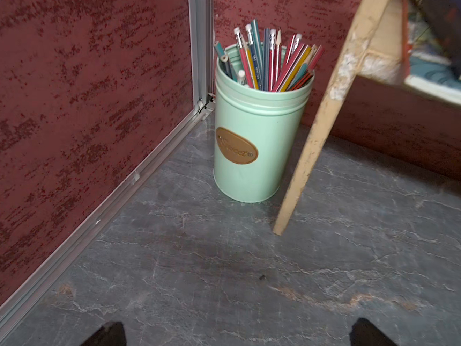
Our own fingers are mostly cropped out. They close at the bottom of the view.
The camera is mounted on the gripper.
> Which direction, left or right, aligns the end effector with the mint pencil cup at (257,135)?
Right
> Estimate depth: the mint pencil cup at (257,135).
9.8 inches
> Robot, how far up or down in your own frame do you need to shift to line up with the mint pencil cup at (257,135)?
Up 1.2 inches
